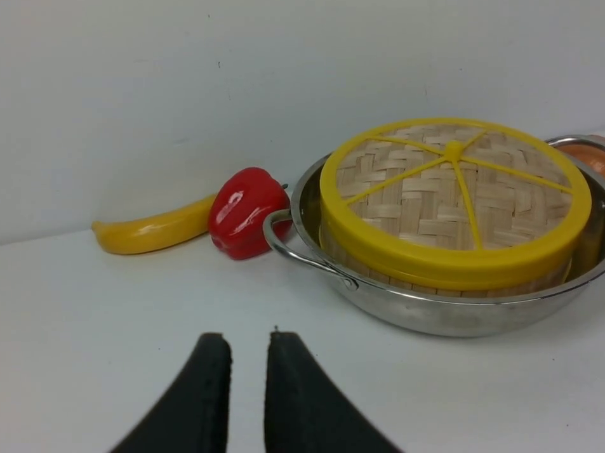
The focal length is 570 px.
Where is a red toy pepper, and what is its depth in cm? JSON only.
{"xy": [252, 196], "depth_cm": 56.8}
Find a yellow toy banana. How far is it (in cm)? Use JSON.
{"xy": [153, 233], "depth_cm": 60.3}
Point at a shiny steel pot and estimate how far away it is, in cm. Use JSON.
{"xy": [458, 317], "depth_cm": 42.7}
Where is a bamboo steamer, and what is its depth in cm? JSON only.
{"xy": [455, 198], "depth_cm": 46.2}
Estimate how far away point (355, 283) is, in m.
0.457
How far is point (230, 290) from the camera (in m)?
0.558
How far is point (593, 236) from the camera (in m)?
0.475
